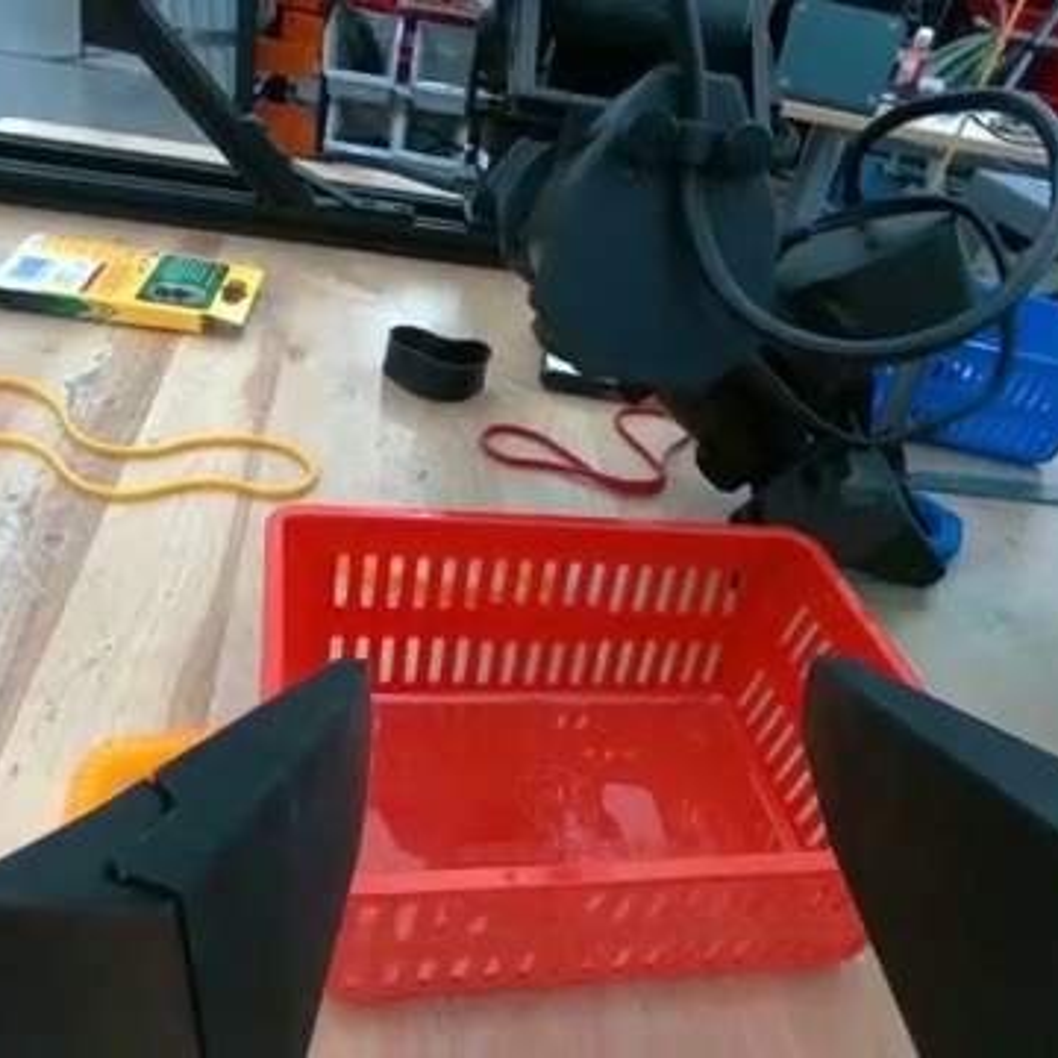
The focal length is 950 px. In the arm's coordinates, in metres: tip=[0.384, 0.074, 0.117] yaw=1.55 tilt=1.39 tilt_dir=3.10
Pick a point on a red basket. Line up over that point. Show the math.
Red basket: pixel (595, 836)
Going straight down, the gripper lands: below the picture
Gap right in the picture ≈ 0.031 m
Gap up in the picture ≈ 0.084 m
Picture right, in the arm's axes = (cos(yaw), sin(yaw)) = (cos(1.55), sin(1.55)) = (0.021, 1.000)
Picture up, in the arm's axes = (-sin(yaw), cos(yaw)) = (-1.000, 0.021)
Move = gap right * picture right + gap up * picture up = 0.031 * (0.021, 1.000) + 0.084 * (-1.000, 0.021) = (-0.083, 0.033) m
Goal = tip + move = (0.384, 0.074) + (-0.083, 0.033) = (0.301, 0.107) m
Length of the move = sqrt((-0.083)^2 + 0.033^2) = 0.089 m
Lined up before moving (within 0.02 m)? 0.089 >= 0.02, so no
